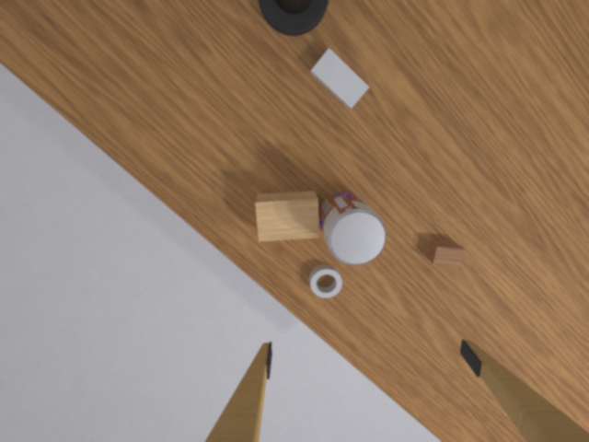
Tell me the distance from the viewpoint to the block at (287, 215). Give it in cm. 46.1 centimeters
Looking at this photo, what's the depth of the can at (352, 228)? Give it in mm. 410 millimeters
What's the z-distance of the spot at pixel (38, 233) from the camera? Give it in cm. 134.8 centimeters
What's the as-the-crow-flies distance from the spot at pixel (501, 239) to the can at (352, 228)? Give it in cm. 29.1 centimeters
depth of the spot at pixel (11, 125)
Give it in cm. 123.2 centimeters
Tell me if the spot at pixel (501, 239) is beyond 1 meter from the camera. no
